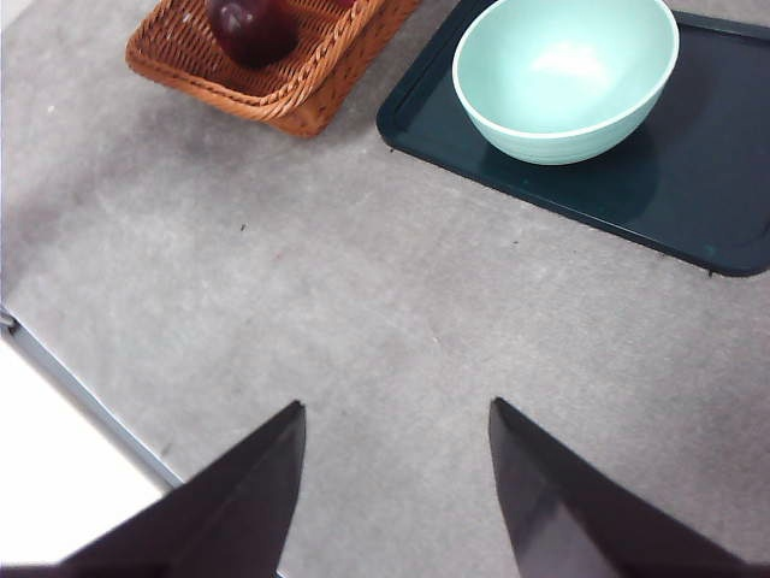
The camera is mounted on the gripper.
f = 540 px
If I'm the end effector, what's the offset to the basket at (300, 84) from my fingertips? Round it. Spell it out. six centimetres left, then seven centimetres up, then twenty-seven centimetres forward
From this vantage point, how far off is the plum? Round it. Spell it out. forty-two centimetres
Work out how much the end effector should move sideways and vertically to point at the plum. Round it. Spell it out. eleven centimetres left, then ten centimetres up
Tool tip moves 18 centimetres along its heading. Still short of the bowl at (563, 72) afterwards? yes
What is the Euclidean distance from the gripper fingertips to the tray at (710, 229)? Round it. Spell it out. twenty-five centimetres
